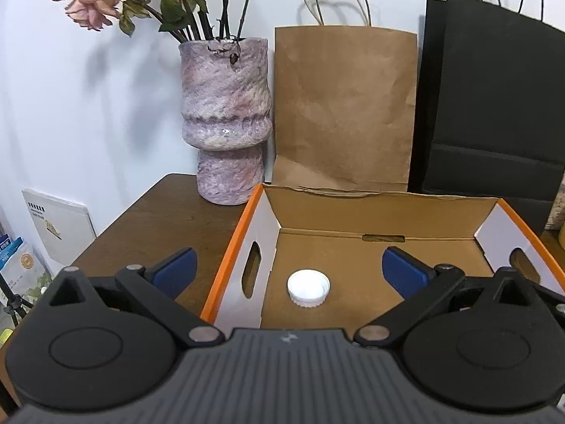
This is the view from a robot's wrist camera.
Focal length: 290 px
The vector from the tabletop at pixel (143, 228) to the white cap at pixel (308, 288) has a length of 10.0 in.
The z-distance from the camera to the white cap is 10.7 in.
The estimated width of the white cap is 1.7 in.
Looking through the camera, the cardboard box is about 14.4 in away.
